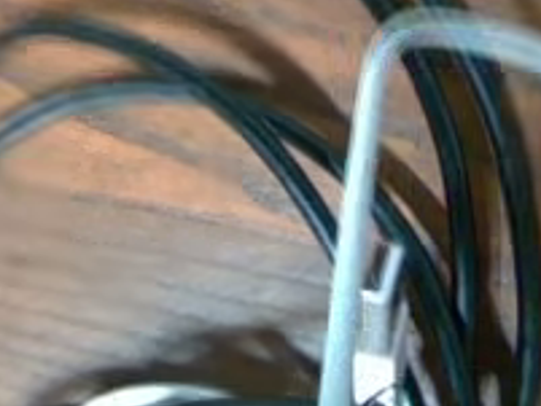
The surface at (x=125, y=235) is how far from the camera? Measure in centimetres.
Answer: 17.7
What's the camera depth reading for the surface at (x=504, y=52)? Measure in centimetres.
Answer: 15.3
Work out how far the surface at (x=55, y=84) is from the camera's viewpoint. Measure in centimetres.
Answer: 18.2
